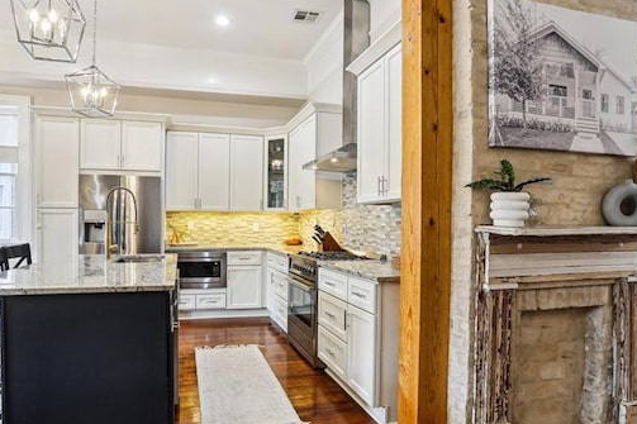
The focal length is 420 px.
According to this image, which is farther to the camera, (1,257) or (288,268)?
(288,268)

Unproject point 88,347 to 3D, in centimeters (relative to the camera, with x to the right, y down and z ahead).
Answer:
(-114, 67, 200)

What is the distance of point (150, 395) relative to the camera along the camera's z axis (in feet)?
6.82

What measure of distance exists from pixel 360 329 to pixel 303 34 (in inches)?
150

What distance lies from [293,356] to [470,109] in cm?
275

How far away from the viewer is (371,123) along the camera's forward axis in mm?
3375

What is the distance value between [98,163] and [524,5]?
4.87 m

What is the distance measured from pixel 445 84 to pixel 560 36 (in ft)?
2.34

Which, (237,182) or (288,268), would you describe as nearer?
(288,268)

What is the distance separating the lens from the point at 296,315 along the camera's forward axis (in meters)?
4.16

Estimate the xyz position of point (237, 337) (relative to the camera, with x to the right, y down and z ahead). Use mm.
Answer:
(-910, 1405, 4607)

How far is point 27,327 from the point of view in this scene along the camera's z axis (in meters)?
1.93

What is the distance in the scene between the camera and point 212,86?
5.68m

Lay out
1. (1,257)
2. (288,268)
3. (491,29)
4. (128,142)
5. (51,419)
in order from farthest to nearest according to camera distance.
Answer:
(128,142)
(288,268)
(1,257)
(491,29)
(51,419)

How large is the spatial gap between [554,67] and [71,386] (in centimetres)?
307

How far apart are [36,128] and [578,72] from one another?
18.4 feet

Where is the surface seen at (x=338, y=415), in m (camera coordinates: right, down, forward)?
(0.13, 1.37, 2.77)

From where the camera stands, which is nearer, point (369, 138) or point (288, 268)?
point (369, 138)

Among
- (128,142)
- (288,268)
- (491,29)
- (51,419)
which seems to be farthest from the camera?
(128,142)

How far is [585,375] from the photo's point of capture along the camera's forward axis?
2637mm

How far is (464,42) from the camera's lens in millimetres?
2369

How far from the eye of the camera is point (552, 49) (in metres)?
2.47

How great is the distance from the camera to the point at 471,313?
7.47 ft
